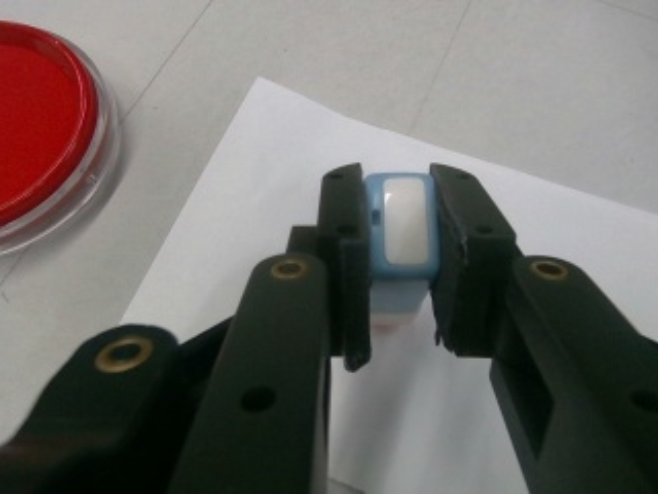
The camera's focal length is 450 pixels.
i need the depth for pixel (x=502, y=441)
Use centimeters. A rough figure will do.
Around 11 cm
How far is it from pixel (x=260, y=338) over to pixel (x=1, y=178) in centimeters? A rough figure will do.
Around 11 cm
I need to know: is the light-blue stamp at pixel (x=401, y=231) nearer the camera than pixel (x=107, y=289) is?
Yes
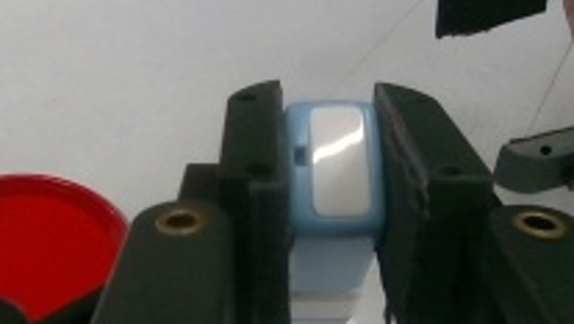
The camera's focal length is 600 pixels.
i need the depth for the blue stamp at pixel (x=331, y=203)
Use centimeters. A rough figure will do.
Around 10 cm
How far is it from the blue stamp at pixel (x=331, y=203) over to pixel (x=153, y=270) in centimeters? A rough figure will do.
Around 4 cm
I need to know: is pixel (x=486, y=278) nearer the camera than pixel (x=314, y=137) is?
Yes
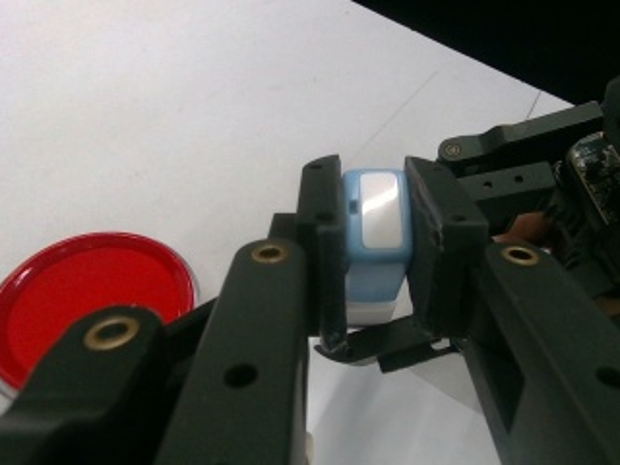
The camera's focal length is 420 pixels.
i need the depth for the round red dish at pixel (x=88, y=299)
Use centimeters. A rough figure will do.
Around 18 cm
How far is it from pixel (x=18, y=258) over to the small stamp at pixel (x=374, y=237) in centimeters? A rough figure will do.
Around 18 cm
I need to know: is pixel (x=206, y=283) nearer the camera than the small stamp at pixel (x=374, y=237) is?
No
